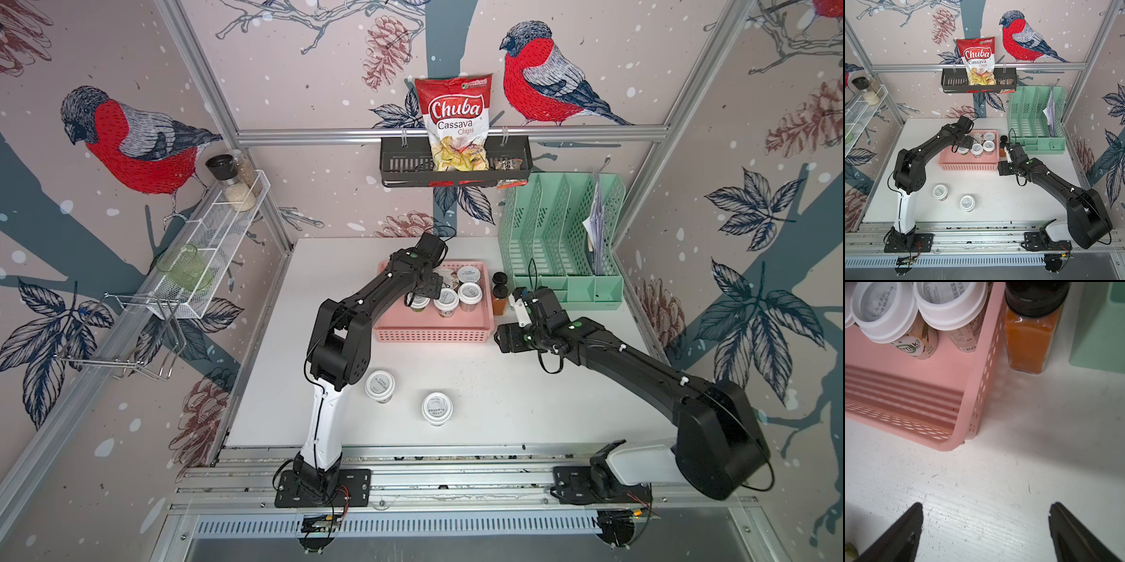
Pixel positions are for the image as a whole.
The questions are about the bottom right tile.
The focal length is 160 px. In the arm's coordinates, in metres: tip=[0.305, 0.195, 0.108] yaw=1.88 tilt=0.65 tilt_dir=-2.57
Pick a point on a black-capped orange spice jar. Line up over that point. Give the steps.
Black-capped orange spice jar: at (1030, 337)
Spot straight below the gripper: (1001, 479)
Error right in the image ≈ 0.031 m
Error up in the image ≈ 0.121 m
Image right, in the arm's axes = (cos(yaw), sin(yaw)) = (cos(1.88), sin(1.88)) = (-0.304, 0.953)
Image up, in the arm's axes = (-sin(yaw), cos(yaw)) = (-0.953, -0.304)
Move = error right * image right + error up * image up = 0.031 * (-0.304, 0.953) + 0.121 * (-0.953, -0.304) = (-0.125, -0.007) m
Goal = tip + move = (0.305, 0.195) + (-0.125, -0.007) = (0.180, 0.188) m
Length of the move = sqrt((-0.125)^2 + (-0.007)^2) = 0.125 m
Lined up already (within 0.02 m)? 0.125 >= 0.02, so no
